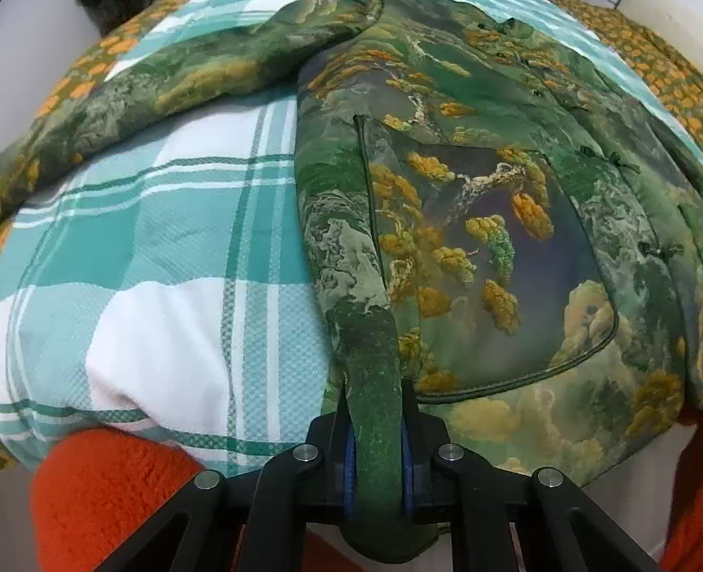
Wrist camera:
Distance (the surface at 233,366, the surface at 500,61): 37.9 cm.
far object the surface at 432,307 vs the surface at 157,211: The surface at 157,211.
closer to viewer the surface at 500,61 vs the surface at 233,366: The surface at 233,366.
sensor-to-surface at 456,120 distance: 18.9 cm.
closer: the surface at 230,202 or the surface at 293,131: The surface at 230,202.
